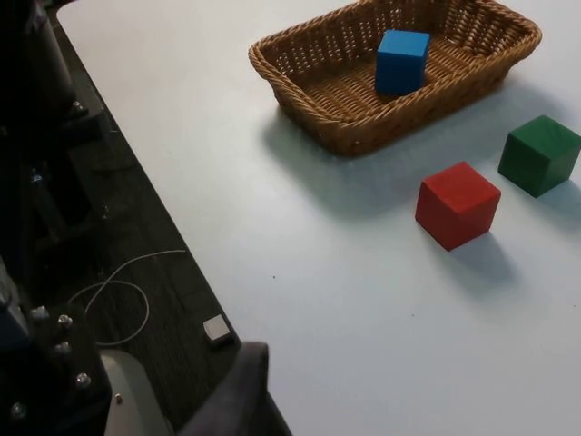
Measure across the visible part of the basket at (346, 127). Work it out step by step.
Physical size ~ 29.4 cm
Edges: (282, 109), (520, 14)
Size in the image = sqrt((520 - 282)**2 + (109 - 14)**2) = 256 px
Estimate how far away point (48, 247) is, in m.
1.42
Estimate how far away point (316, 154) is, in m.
0.60
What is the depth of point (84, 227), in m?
1.36
